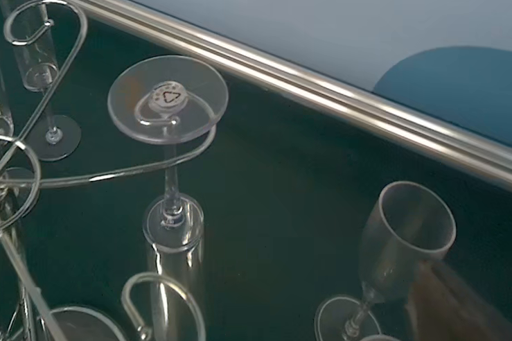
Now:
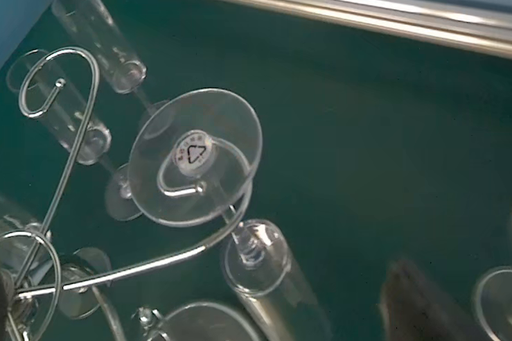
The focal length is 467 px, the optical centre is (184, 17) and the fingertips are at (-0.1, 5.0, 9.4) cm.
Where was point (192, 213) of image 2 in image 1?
[165, 135]
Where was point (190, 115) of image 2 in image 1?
[162, 71]
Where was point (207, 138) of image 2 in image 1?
[181, 89]
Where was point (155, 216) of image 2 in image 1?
[133, 132]
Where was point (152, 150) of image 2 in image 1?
[131, 90]
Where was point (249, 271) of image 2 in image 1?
[166, 230]
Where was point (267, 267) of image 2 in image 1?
[184, 230]
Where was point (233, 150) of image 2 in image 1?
[201, 102]
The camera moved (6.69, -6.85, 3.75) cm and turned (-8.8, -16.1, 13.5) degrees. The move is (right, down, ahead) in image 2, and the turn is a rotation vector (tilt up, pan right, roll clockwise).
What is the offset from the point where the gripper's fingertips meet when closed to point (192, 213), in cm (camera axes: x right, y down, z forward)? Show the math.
Same point in image 1: (165, 135)
Lens distortion: small
Without the rotation = (165, 135) rotated by (8.8, 16.1, -13.5) degrees = (317, 50)
Disparity in y = 50 - 213 = -163 px
Pixels from centre = 50 - 17 = 33 px
Depth = (focal length * move down - pixels from centre * move ahead) / disparity = (467 * (-6.85) - 33 * 3.75) / (-163) = (-3198.95 - 123.75) / (-163) = -3322.7 / (-163) = 20.4 cm
Right of the camera ~ 0.3 cm
Down from the camera ~ 8.0 cm
Offset = (right, down, depth) - fingertips = (0.3, 8.0, 20.4) - (-0.1, 5.0, 9.4) = (0.4, 3.0, 11.0) cm
Between the fingers? no
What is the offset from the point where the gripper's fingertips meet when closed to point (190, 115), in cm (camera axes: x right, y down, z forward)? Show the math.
Same point in image 1: (162, 71)
Lens distortion: small
Without the rotation = (162, 71) rotated by (8.8, 16.1, -13.5) degrees = (299, -12)
Disparity in y = -12 - 115 = -127 px
Pixels from centre = -12 - 17 = -29 px
Depth = (focal length * move down - pixels from centre * move ahead) / disparity = (467 * (-6.85) - (-29) * 3.75) / (-127) = (-3198.95 - (-108.75)) / (-127) = -3090.2 / (-127) = 24.3 cm
Right of the camera ~ 0.3 cm
Down from the camera ~ 4.7 cm
Offset = (right, down, depth) - fingertips = (0.3, 4.7, 24.3) - (-0.1, 5.0, 9.4) = (0.4, -0.3, 14.9) cm
Between the fingers? no
